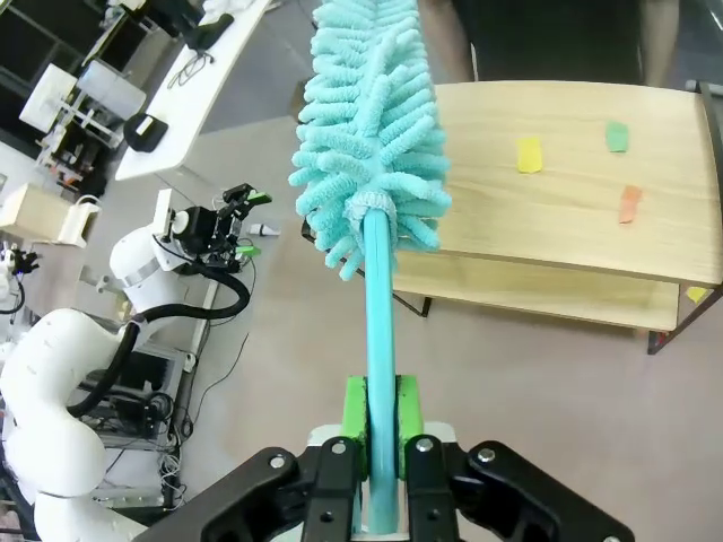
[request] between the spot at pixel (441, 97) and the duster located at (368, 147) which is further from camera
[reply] the spot at pixel (441, 97)
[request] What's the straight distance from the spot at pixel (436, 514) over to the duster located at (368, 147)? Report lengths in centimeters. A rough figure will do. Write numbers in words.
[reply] thirteen centimetres
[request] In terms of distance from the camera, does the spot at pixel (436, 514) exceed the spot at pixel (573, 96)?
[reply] no
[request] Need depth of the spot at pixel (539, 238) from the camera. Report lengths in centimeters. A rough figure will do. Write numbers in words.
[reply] thirty-two centimetres
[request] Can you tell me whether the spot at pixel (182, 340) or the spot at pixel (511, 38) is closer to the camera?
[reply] the spot at pixel (511, 38)
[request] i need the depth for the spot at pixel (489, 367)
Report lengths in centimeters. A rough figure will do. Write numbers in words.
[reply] sixty-three centimetres
